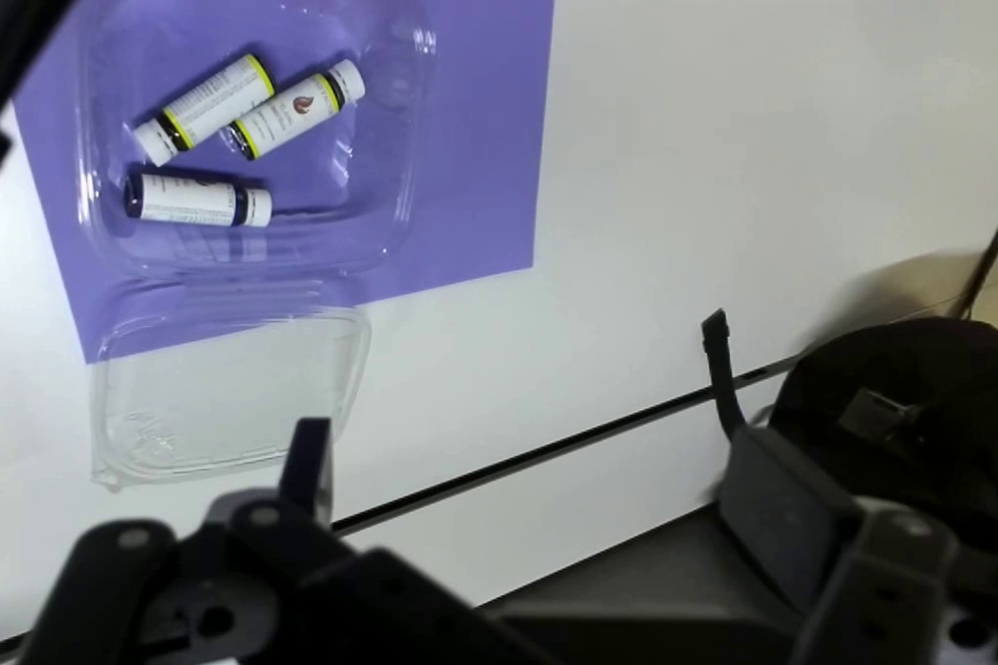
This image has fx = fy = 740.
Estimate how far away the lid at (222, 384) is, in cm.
50.3
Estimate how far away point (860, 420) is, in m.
0.714
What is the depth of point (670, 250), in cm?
62.8
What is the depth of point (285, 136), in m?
0.410
